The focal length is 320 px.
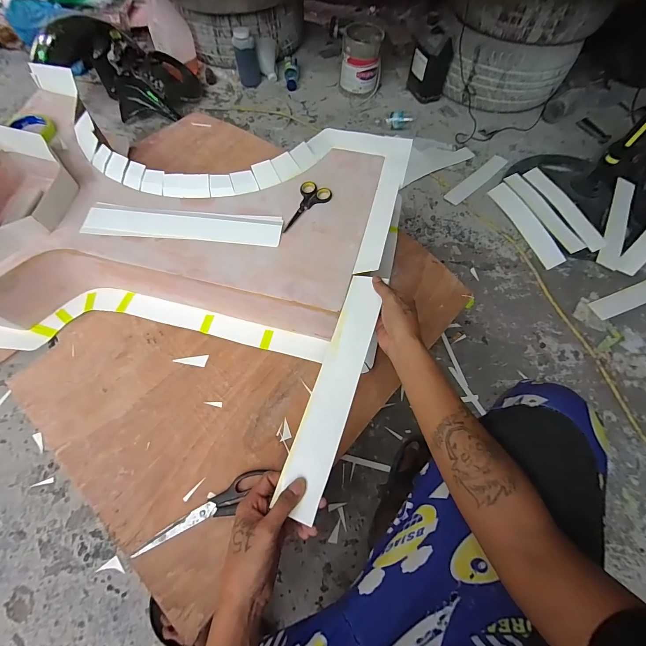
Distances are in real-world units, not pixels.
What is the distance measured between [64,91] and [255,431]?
90.8 centimetres

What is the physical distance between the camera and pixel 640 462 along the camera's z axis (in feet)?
2.563

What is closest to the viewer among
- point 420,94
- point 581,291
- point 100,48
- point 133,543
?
point 133,543

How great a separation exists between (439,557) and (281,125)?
150.3cm

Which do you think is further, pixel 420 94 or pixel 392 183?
pixel 420 94

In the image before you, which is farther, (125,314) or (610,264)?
(610,264)

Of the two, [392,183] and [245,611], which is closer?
[245,611]

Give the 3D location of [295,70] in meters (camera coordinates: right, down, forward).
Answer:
(-0.127, -1.145, 1.441)

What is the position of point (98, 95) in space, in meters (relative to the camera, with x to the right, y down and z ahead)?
(-0.974, -0.984, 1.377)

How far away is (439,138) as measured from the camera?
52.01 inches

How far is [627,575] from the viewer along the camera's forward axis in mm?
675

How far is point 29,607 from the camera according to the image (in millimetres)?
631

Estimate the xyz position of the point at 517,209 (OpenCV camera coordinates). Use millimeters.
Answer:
(678, -396, 1109)

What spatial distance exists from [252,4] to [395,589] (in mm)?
1814

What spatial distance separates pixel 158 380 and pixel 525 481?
23.12 inches

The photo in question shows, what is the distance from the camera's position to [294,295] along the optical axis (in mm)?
531

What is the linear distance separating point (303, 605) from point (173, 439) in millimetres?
435

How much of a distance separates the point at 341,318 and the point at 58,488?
30.40 inches

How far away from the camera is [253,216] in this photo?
0.604m

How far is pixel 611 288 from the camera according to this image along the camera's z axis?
3.270 feet

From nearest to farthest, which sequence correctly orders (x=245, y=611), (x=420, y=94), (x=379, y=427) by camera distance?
(x=245, y=611)
(x=379, y=427)
(x=420, y=94)

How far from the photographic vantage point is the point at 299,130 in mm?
1320

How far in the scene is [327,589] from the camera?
2.143ft
